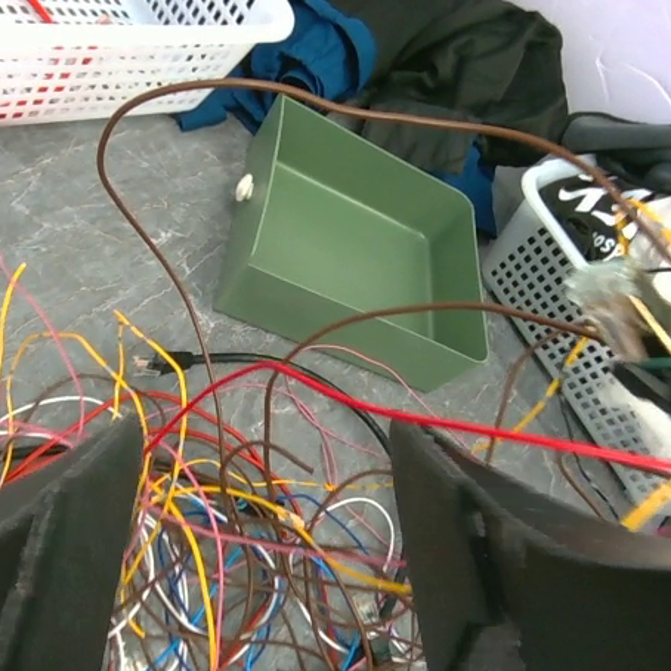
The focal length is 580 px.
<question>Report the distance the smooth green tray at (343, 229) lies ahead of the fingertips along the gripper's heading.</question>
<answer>12.9 inches</answer>
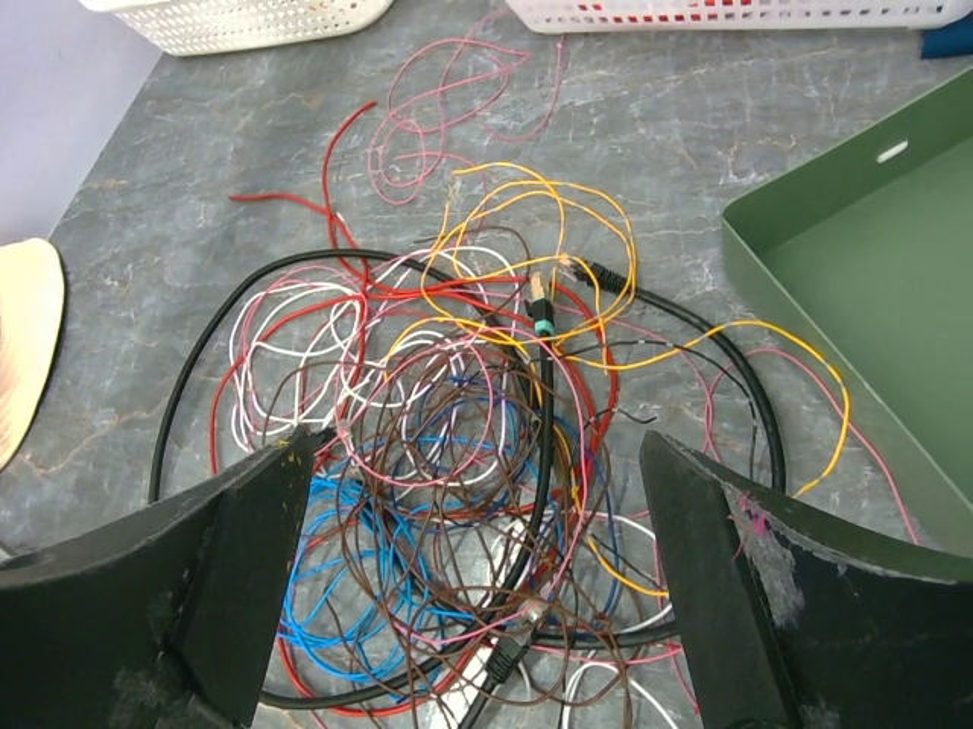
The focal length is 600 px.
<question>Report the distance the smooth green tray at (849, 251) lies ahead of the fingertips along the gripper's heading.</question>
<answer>6.6 inches</answer>
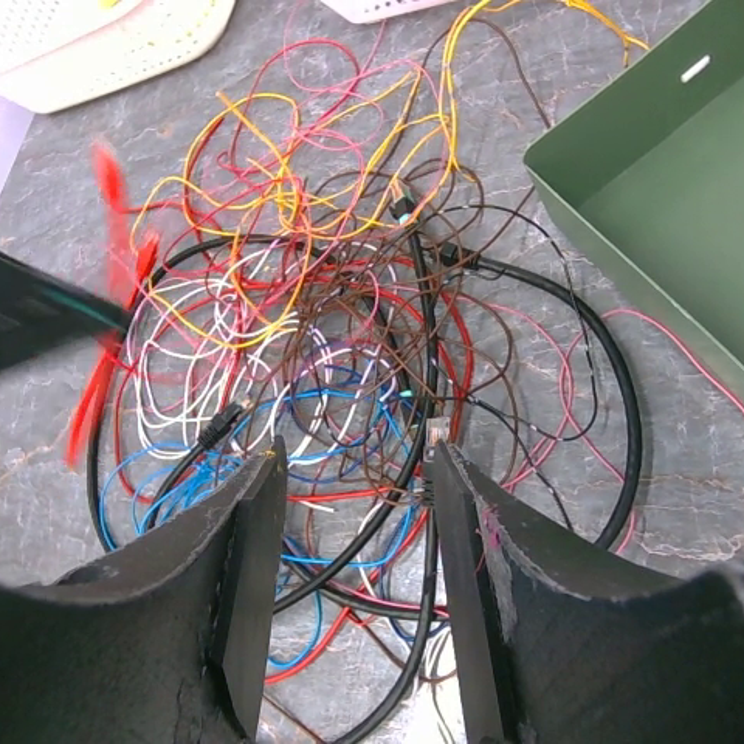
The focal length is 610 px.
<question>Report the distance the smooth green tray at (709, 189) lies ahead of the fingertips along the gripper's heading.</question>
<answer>7.1 inches</answer>
